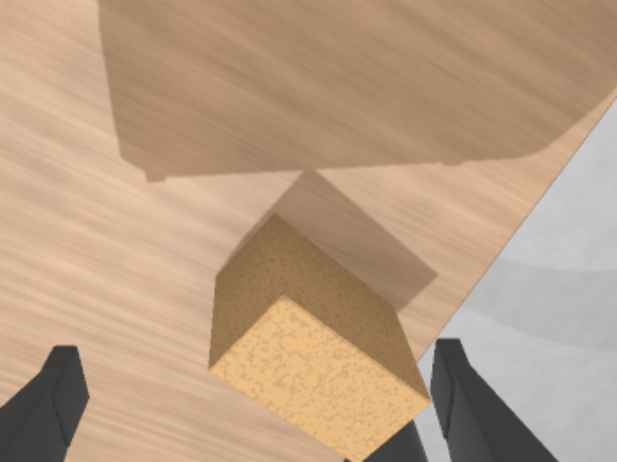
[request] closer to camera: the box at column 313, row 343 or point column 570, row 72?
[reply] box at column 313, row 343
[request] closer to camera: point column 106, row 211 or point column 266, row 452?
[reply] point column 106, row 211
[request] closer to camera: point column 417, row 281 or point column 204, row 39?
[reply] point column 204, row 39
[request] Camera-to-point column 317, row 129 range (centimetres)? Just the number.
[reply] 23.2
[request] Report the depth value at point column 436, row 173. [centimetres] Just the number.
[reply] 24.4
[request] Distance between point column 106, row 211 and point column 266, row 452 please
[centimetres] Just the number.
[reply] 14.1
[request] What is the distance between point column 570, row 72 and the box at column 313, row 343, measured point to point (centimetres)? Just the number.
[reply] 13.7
